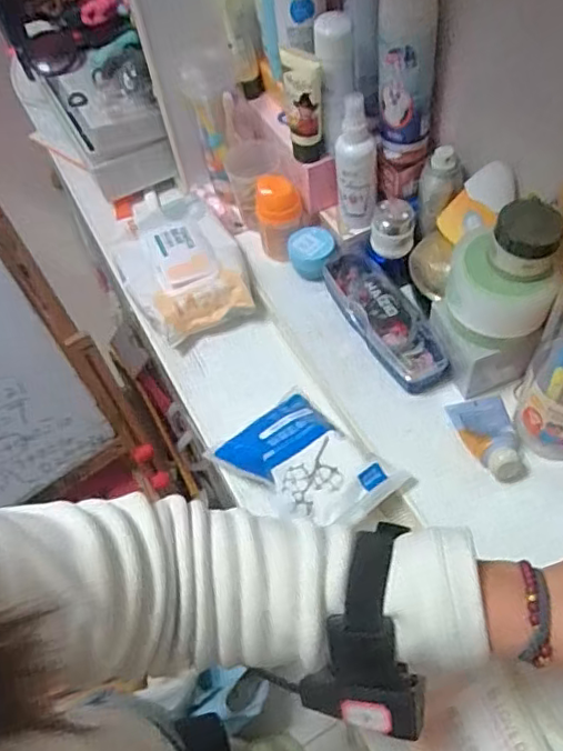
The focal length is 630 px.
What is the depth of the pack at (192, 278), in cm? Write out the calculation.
Edges: (143, 201), (202, 333)
Physical size ≈ 15.4 cm
Size in pixels = √((202 - 143)² + (333 - 201)²) = 145 px
Distance from the camera = focal length · physical size / size in pixels = 630 · 15.4 / 145 = 66.9 cm
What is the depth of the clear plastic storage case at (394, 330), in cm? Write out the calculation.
Edges: (336, 254), (437, 384)
Physical size ≈ 15.9 cm
Size in pixels = √((437 - 336)² + (384 - 254)²) = 165 px
Distance from the camera = focal length · physical size / size in pixels = 630 · 15.9 / 165 = 60.7 cm
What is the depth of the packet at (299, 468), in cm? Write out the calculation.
Edges: (211, 454), (412, 480)
Physical size ≈ 17.2 cm
Size in pixels = √((412 - 211)² + (480 - 454)²) = 203 px
Distance from the camera = focal length · physical size / size in pixels = 630 · 17.2 / 203 = 53.4 cm
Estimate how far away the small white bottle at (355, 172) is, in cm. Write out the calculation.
Edges: (352, 93), (359, 233)
Physical size ≈ 13.6 cm
Size in pixels = √((359 - 352)² + (233 - 93)²) = 140 px
Distance from the camera = focal length · physical size / size in pixels = 630 · 13.6 / 140 = 61.2 cm
